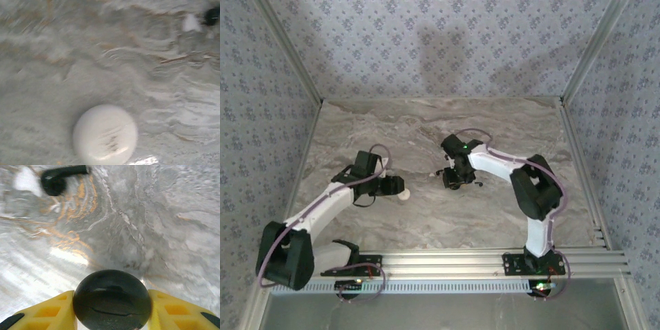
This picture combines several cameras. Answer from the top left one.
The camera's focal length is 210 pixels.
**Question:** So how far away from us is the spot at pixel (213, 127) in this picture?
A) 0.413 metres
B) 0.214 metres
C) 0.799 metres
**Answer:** B

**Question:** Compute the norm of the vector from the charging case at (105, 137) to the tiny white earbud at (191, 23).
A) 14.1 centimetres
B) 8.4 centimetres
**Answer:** A

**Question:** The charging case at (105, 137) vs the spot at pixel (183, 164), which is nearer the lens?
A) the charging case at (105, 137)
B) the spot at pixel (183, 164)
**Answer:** A

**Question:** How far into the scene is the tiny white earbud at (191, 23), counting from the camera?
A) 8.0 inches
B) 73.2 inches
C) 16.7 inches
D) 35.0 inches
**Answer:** A

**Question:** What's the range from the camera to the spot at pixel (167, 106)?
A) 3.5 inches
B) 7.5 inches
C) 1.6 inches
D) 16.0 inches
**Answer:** B

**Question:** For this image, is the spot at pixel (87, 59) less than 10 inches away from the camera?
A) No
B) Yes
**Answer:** B

